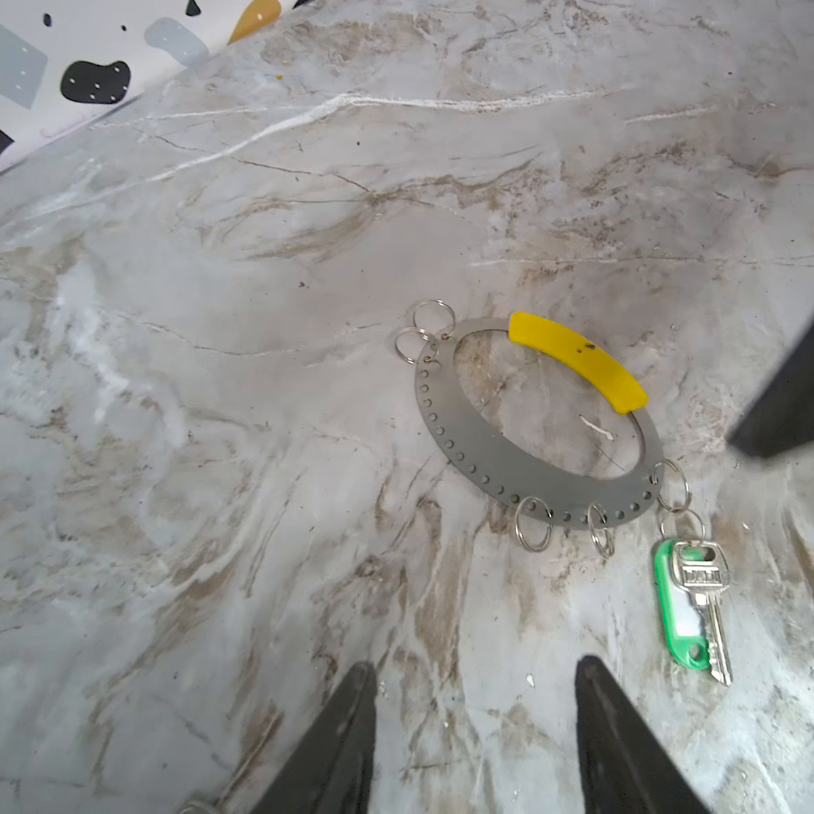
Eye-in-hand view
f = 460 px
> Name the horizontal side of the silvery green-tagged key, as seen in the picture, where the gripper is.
Left
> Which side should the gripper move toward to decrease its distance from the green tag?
Right
